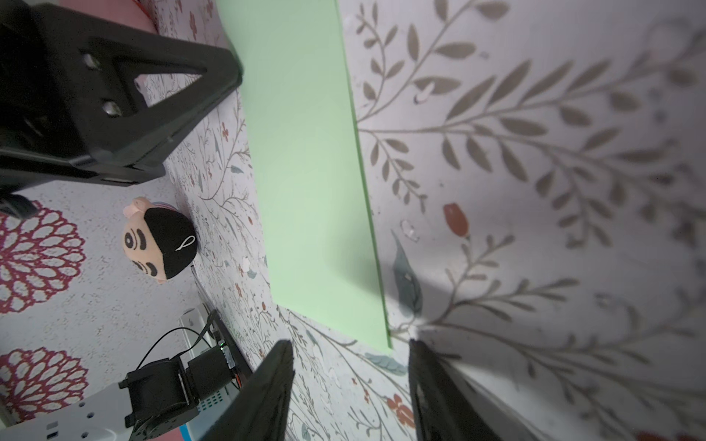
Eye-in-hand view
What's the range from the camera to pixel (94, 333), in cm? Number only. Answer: 54.0
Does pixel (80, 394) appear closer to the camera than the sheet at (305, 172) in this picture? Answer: No
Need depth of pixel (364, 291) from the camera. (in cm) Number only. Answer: 11.3
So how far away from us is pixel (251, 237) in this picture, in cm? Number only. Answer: 21.5
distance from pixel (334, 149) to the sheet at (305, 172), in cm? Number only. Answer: 2.7
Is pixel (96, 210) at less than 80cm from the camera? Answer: Yes
